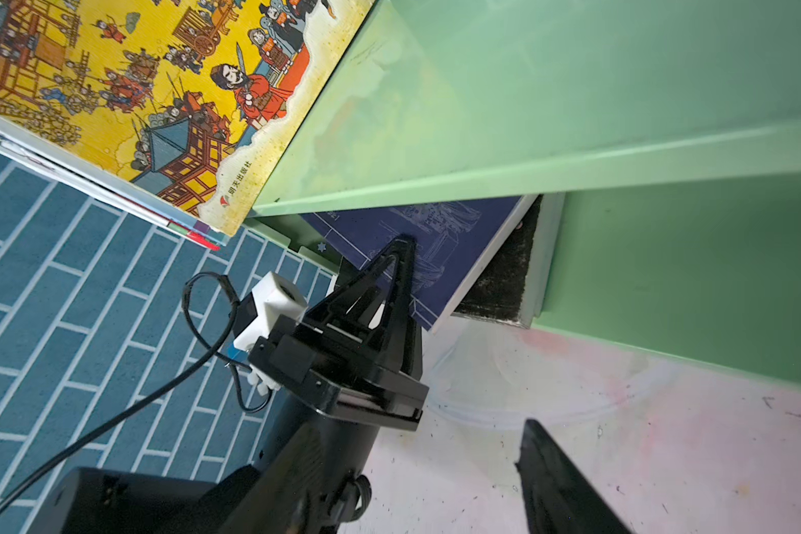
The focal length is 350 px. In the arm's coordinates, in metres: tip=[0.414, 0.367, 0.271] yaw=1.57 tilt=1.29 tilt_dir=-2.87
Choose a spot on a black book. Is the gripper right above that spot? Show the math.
Black book: at (505, 284)
Going straight down, the gripper lands at: (662, 507)
Offset right in the picture ≈ -0.007 m
Offset up in the picture ≈ 0.098 m
Picture right, in the arm's axes = (cos(yaw), sin(yaw)) = (cos(1.57), sin(1.57)) = (0.001, 1.000)
Picture up, in the arm's axes = (-sin(yaw), cos(yaw)) = (-1.000, 0.001)
Move = offset right × picture right + offset up × picture up = -0.007 × (0.001, 1.000) + 0.098 × (-1.000, 0.001) = (-0.098, -0.007) m
New position = tip + move = (0.414, 0.367) + (-0.098, -0.007) = (0.316, 0.360) m
Distance to move = √((-0.098)² + (-0.007)²) = 0.098 m
Lined up (within 0.02 m)? 0.098 ≥ 0.02, so no
